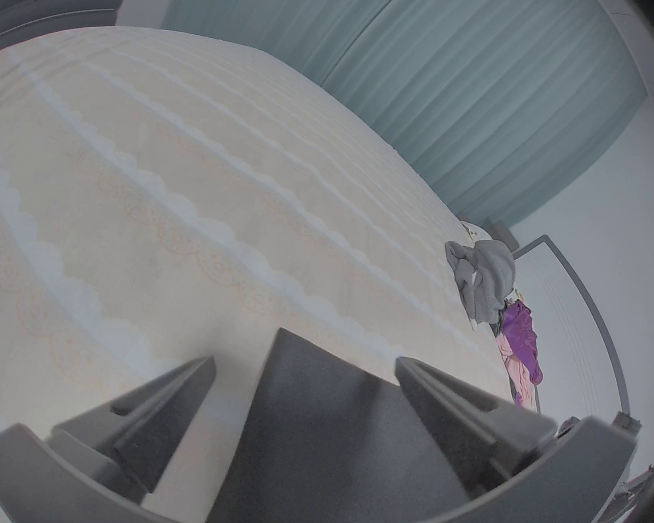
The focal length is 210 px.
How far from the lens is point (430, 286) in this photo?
27.8 cm

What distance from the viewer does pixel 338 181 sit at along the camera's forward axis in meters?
0.263

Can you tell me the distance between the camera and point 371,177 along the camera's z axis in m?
0.373

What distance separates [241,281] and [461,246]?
0.504m

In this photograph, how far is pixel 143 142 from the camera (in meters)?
0.105

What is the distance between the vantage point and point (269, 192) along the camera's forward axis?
16.4cm

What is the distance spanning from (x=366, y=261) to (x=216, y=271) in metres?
0.139

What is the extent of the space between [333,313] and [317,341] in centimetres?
2.6

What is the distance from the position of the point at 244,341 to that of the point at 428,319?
0.695 ft

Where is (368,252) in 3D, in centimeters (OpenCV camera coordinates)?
(4.3, -1.0, 21.3)

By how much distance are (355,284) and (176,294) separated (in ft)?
0.428

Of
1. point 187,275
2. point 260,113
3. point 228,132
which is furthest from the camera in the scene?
point 260,113

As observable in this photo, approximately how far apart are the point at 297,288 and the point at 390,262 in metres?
0.139

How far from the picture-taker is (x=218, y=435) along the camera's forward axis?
6.3 centimetres

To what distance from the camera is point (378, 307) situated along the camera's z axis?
0.578ft

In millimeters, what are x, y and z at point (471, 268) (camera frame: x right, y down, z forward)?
(303, 14, 389)

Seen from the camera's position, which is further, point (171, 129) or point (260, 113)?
point (260, 113)

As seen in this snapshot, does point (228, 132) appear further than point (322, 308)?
Yes

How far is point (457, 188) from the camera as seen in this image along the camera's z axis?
4.248ft

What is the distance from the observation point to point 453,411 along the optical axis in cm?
5.1

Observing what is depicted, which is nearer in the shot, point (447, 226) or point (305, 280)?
point (305, 280)

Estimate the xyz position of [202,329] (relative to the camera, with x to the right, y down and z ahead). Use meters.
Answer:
(-0.057, 0.032, 0.083)

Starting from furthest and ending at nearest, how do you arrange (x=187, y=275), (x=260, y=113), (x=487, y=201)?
(x=487, y=201) > (x=260, y=113) > (x=187, y=275)
